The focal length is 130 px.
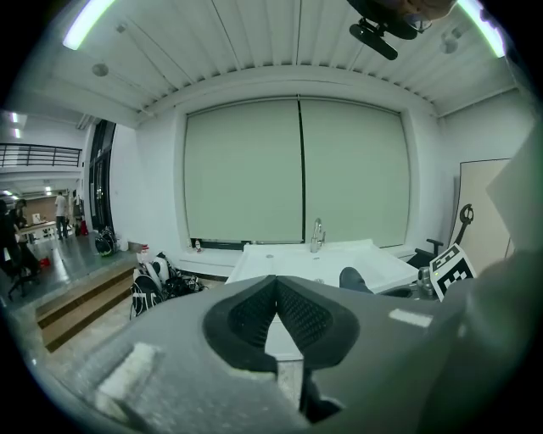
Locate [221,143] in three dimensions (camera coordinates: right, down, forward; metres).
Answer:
(-0.670, -0.926, 1.499)

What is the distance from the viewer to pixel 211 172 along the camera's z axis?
1.562m

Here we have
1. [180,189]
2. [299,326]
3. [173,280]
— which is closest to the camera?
[299,326]

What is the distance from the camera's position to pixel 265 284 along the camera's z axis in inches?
3.68

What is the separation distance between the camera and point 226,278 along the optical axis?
156.1 centimetres

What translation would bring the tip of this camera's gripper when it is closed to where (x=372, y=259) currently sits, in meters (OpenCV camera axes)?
(0.650, 0.253, 0.587)

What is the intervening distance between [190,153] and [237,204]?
1049mm

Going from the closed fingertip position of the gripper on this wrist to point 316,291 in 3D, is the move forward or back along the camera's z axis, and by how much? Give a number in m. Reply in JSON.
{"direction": "back", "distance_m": 0.031}

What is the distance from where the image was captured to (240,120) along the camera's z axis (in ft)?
4.721

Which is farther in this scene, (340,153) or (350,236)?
(350,236)

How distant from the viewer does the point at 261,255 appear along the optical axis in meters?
0.854

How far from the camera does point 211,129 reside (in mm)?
1479

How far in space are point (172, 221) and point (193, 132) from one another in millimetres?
1315

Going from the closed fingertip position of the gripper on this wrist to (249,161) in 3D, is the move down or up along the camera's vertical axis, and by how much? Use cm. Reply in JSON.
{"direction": "up", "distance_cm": 70.4}

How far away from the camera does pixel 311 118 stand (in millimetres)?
1369

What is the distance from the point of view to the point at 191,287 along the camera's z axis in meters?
1.292

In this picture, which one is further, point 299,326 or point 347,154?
point 347,154

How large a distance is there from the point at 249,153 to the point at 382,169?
70.23 inches

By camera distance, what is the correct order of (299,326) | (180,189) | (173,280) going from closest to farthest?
(299,326)
(173,280)
(180,189)

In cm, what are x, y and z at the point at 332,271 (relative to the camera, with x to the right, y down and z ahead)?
(35.6, 34.8, 68.8)

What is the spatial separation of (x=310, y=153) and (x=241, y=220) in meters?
1.203

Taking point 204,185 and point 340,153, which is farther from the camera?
point 204,185

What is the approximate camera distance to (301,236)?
1.602 m

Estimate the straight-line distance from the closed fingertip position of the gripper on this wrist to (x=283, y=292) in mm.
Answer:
20

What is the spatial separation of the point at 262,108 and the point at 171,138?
1312 mm

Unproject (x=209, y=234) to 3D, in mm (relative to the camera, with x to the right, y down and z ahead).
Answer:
(-884, 292, 1686)

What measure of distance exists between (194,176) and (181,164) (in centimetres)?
28.9
